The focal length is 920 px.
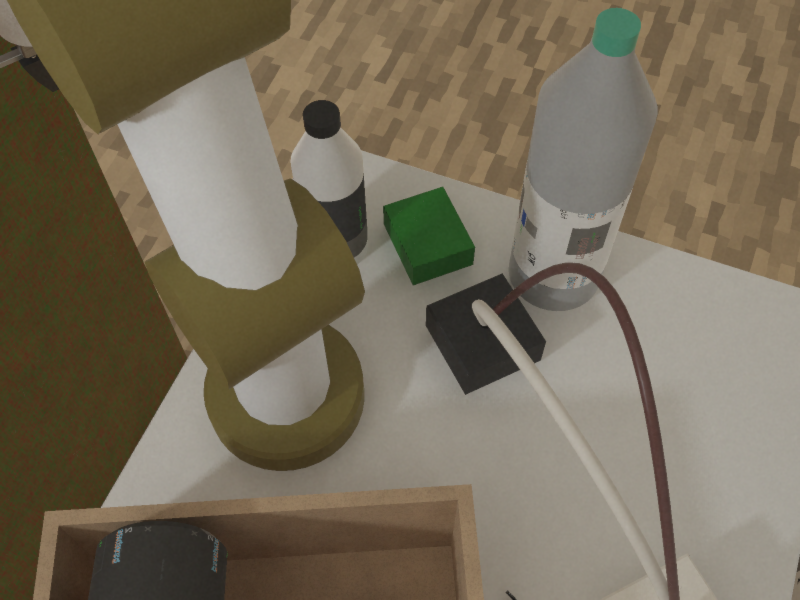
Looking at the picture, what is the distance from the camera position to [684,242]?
186.8cm

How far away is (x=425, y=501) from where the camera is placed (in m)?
0.646

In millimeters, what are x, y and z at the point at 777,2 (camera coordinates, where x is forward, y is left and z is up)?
(2218, -910, 718)

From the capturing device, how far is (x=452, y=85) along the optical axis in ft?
6.854

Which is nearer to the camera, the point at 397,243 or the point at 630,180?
the point at 630,180

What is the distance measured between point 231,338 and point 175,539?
0.138 metres

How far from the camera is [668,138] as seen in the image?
2006mm

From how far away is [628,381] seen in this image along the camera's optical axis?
2.703 feet

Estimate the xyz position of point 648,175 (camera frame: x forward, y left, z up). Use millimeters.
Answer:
(1955, -528, 265)

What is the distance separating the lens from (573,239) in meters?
0.758

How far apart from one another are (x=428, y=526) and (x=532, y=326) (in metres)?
0.207

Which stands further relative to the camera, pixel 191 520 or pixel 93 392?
pixel 93 392

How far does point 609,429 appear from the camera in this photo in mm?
801

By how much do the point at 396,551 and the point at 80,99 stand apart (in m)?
0.444

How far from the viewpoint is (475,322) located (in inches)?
31.82

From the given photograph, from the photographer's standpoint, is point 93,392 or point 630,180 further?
point 93,392

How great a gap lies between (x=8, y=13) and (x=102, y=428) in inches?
34.15
